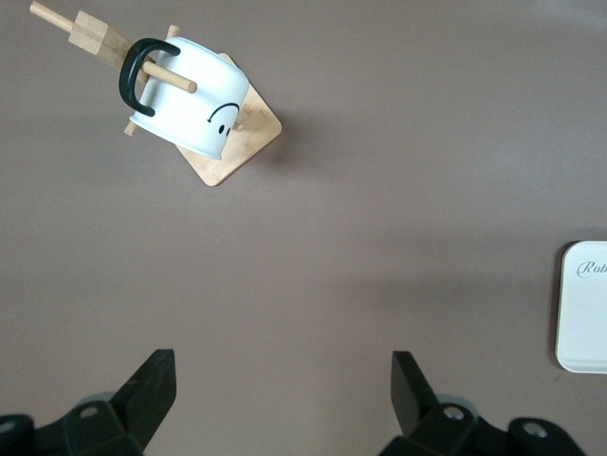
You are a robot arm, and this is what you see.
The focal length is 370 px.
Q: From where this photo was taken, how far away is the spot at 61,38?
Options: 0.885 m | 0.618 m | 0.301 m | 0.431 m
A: 0.618 m
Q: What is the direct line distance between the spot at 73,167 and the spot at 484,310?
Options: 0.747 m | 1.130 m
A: 0.747 m
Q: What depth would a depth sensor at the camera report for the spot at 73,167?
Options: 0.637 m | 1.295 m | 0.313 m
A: 0.637 m
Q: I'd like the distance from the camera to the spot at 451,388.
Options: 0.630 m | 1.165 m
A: 0.630 m
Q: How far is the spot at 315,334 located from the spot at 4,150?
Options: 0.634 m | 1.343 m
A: 0.634 m
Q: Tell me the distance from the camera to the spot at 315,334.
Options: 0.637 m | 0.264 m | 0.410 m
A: 0.637 m
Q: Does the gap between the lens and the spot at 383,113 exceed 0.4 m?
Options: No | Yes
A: Yes
